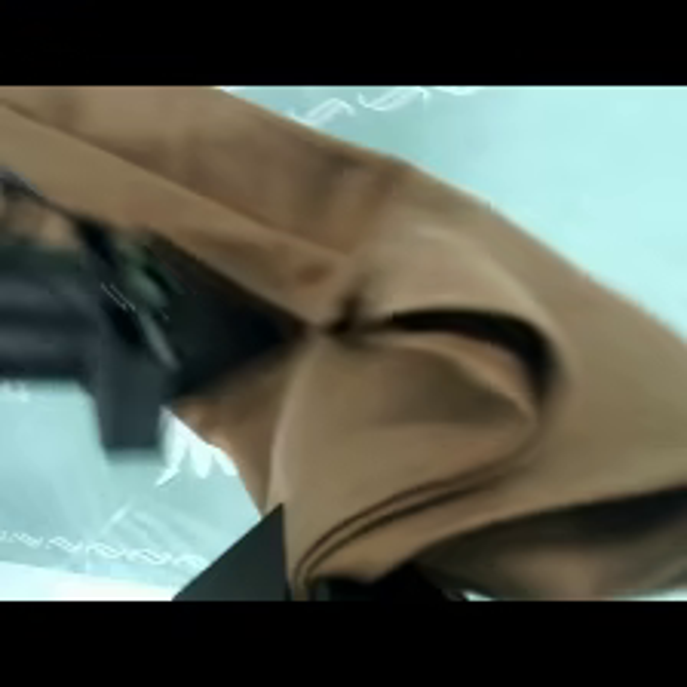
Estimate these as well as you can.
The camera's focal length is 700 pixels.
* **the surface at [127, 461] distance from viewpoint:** 43 cm
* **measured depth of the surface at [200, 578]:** 14 cm
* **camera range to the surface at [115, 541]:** 45 cm
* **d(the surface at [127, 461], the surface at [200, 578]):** 30 cm
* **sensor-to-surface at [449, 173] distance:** 31 cm
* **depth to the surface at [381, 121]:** 32 cm
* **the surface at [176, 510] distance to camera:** 42 cm
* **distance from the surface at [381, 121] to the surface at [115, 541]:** 30 cm
